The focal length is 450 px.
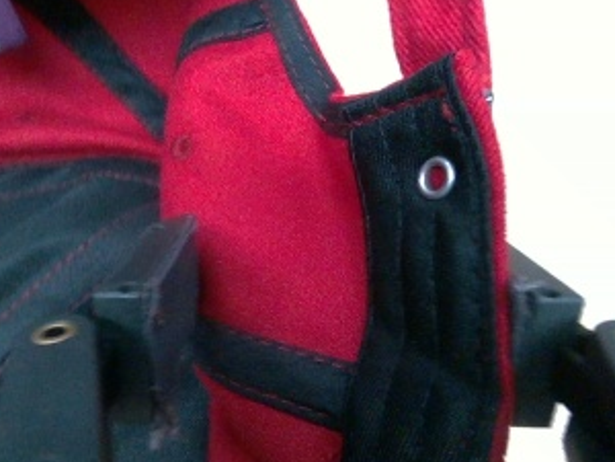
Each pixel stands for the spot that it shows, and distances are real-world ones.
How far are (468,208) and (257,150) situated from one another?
45 mm

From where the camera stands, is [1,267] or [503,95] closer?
[1,267]

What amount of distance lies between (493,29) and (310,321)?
174 mm

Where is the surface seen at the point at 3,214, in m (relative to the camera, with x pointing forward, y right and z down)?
(0.116, -0.084, -0.005)

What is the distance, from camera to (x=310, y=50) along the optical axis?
9.2 centimetres

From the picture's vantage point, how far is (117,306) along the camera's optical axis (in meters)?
0.064

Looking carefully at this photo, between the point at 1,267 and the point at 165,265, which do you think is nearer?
the point at 165,265

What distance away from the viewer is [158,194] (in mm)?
128

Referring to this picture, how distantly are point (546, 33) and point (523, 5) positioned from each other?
1.9 cm

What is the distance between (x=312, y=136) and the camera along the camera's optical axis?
0.290 feet

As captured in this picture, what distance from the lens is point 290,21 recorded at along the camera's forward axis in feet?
0.312

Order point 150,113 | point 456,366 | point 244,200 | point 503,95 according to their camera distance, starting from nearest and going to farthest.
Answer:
point 456,366 < point 244,200 < point 150,113 < point 503,95

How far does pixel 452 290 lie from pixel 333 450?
0.036m

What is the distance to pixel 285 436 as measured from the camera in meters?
0.082

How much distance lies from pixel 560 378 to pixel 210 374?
0.061 metres

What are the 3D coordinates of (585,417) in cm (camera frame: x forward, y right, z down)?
(6.4, 3.8, 2.6)

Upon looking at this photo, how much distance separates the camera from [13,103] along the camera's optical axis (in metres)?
0.120

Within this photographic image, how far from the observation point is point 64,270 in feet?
0.357

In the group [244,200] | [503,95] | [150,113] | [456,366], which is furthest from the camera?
[503,95]

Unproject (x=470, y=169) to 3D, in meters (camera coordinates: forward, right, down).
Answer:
(0.065, 0.023, -0.009)

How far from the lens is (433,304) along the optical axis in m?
0.071

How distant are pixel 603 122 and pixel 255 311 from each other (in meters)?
0.165

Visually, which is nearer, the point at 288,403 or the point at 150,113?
the point at 288,403
